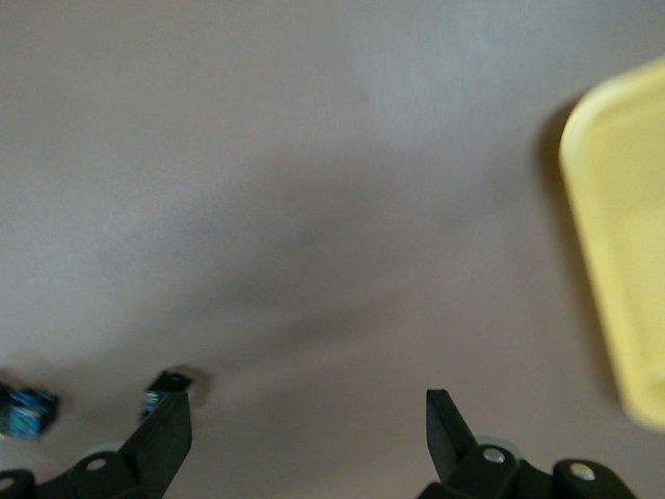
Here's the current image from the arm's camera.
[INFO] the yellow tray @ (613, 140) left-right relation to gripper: Right.
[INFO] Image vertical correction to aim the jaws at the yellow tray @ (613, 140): Up.
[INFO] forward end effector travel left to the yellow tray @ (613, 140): 12.6 centimeters.
